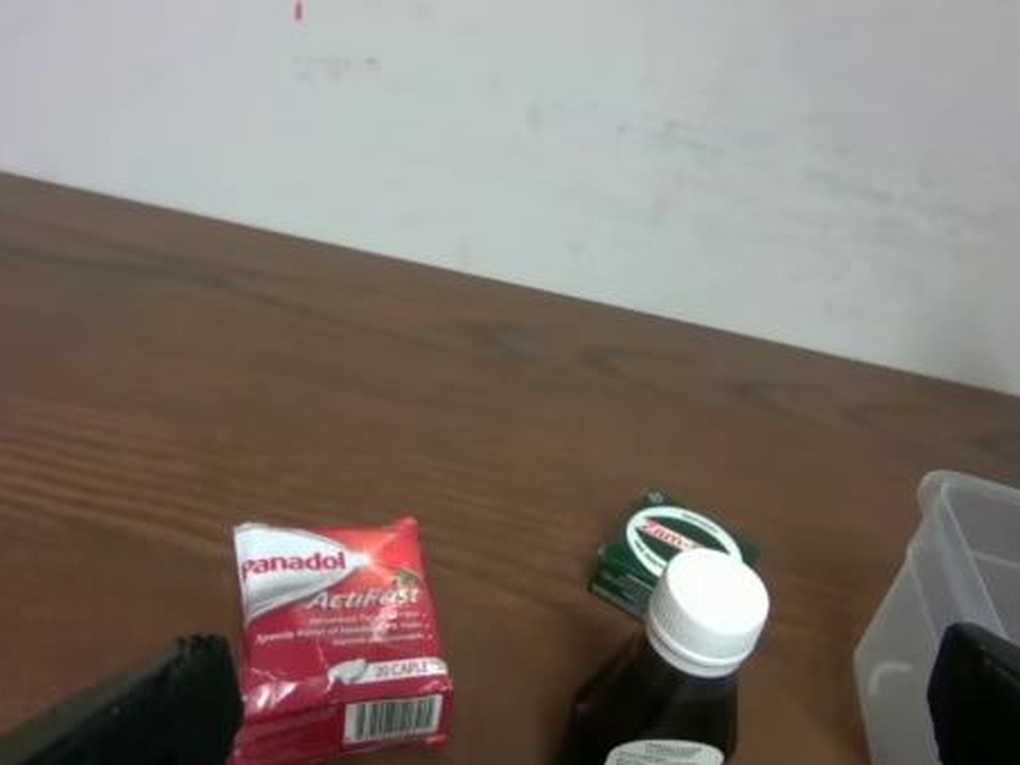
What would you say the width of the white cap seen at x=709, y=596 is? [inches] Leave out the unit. 1.1
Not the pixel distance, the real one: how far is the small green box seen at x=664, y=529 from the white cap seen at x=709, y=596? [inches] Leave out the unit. 6.1
